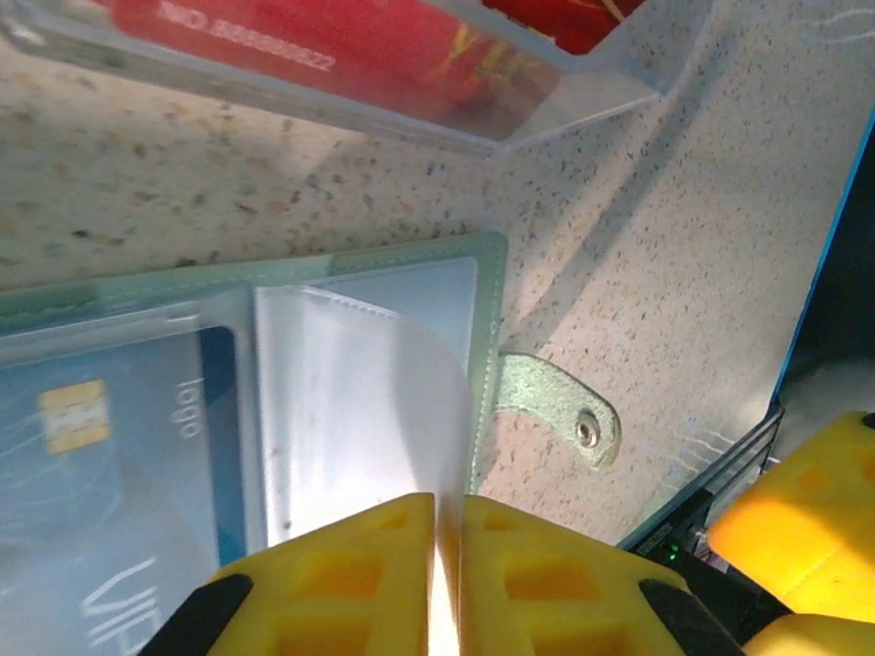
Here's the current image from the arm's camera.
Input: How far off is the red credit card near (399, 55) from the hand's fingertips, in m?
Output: 0.081 m.
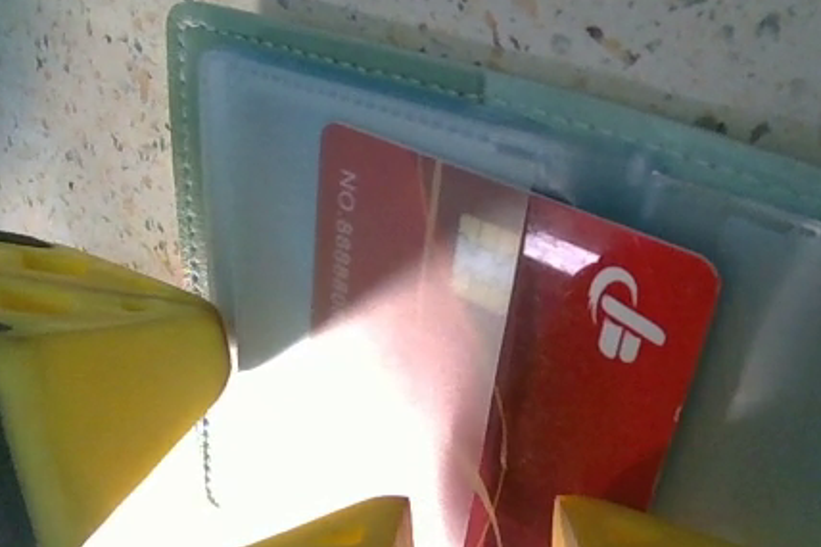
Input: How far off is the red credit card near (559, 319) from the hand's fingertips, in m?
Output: 0.029 m.
